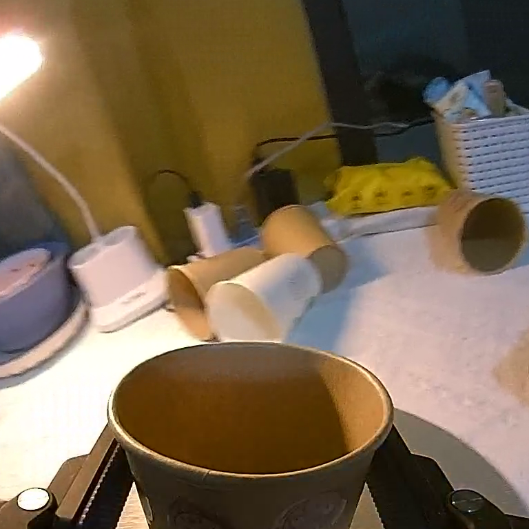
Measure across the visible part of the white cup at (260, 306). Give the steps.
Real span ≈ 10.2 cm
Edges: (212, 329), (320, 279)
Span in the image = sqrt((320 - 212)^2 + (329 - 279)^2) = 119 px
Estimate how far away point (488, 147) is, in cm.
37.0
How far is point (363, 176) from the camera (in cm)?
43.7
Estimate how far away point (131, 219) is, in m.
0.481
